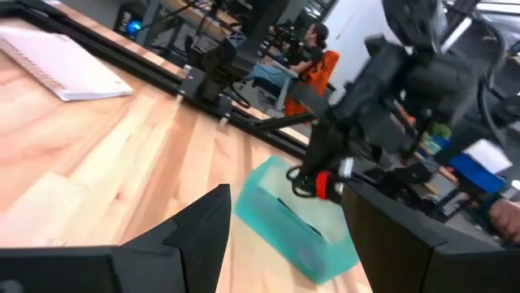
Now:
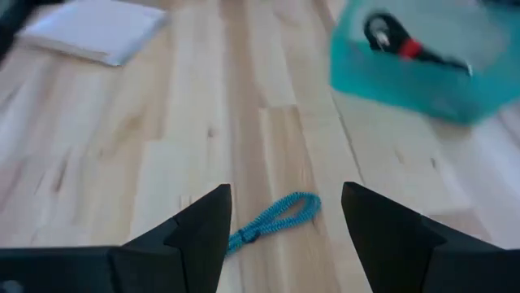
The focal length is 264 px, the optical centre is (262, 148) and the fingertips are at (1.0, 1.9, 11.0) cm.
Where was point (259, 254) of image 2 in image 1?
out of view
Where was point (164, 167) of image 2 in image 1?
[54, 204]
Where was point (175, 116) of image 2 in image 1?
[93, 167]
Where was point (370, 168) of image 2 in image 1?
[241, 287]
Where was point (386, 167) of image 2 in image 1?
[252, 291]
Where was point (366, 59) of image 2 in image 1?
[265, 204]
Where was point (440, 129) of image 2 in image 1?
[298, 277]
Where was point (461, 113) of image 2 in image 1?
[313, 271]
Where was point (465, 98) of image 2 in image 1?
[318, 260]
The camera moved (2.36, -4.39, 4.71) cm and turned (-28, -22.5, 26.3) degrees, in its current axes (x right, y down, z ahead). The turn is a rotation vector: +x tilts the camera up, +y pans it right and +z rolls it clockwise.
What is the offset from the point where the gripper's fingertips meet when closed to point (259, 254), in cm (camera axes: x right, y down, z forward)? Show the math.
In image 1: out of view, so can't triangulate
Depth by eye ~ 22.2 cm
Right of the camera = (x - centre x) * depth / focal length = (259 - 262) * 22.2 / 264 = -0.3 cm
Down from the camera = (y - centre y) * depth / focal length = (254 - 148) * 22.2 / 264 = 8.9 cm
Offset = (right, down, depth) - fingertips = (-0.3, 8.9, 22.2) - (1.0, 1.9, 11.0) = (-1.3, 7.0, 11.2) cm
Between the fingers? no
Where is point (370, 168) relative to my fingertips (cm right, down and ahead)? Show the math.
In image 1: (241, 287)
Lens distortion: small
Corrected for the turn = (241, 287) rotated by (28, 22.5, -26.3) degrees = (376, 126)
Shift in y = 126 - 168 = -42 px
Pixels from centre = 126 - 148 = -22 px
Depth = (focal length * move down - pixels from centre * move ahead) / shift = (264 * (-4.39) - (-22) * 4.71) / (-42) = (-1158.96 - (-103.62)) / (-42) = -1055.34 / (-42) = 25.1 cm
Right of the camera = (x - centre x) * depth / focal length = (370 - 262) * 25.1 / 264 = 10.3 cm
Down from the camera = (y - centre y) * depth / focal length = (168 - 148) * 25.1 / 264 = 1.9 cm
Offset = (right, down, depth) - fingertips = (10.3, 1.9, 25.1) - (1.0, 1.9, 11.0) = (9.3, 0.0, 14.1) cm
Between the fingers? no
